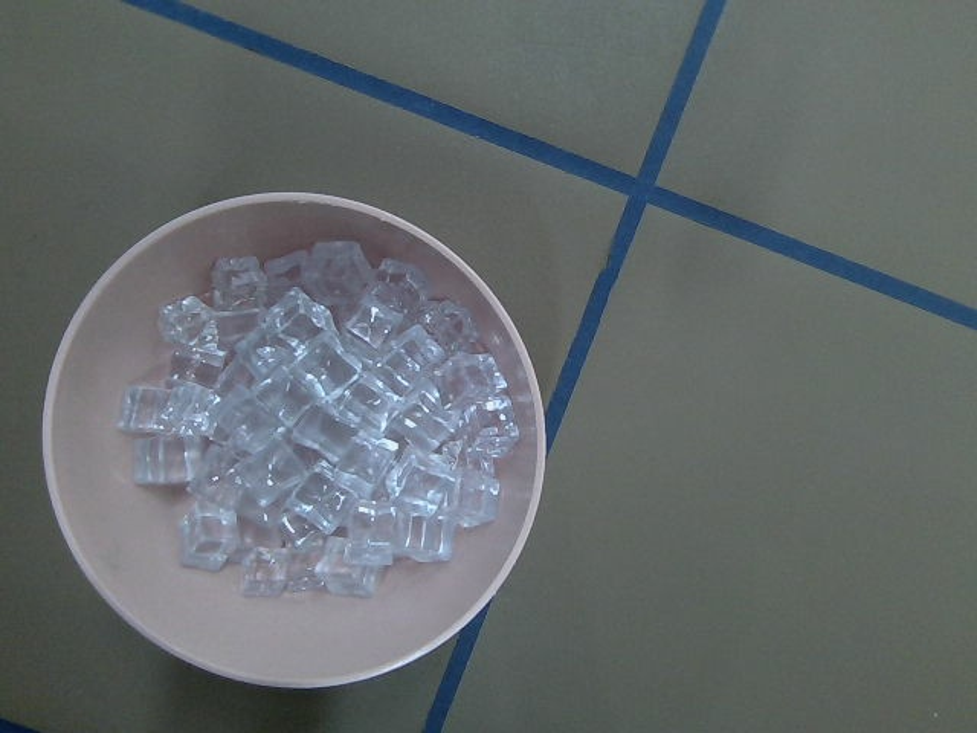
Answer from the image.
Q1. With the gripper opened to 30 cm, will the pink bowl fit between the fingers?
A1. Yes

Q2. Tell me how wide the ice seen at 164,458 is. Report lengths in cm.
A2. 2.9

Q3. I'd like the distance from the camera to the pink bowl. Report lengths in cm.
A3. 32.2

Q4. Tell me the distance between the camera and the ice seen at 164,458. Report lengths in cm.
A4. 32.9

